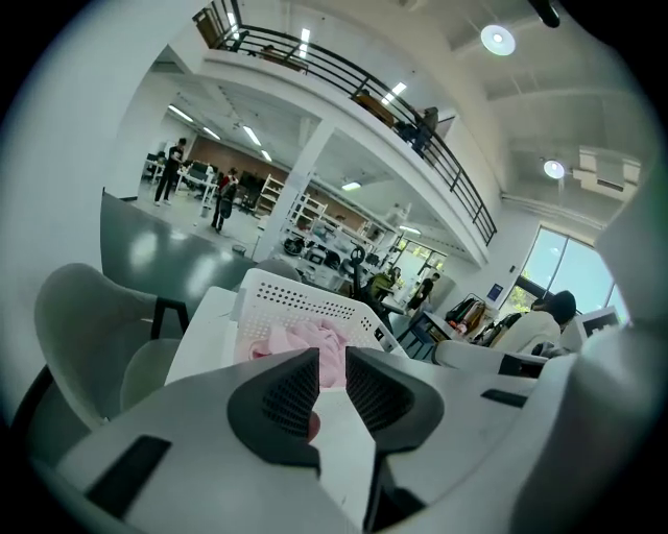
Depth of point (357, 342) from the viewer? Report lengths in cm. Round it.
44 cm

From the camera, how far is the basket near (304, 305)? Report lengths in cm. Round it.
39 cm

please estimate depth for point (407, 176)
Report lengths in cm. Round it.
228 cm

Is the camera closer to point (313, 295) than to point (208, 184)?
yep

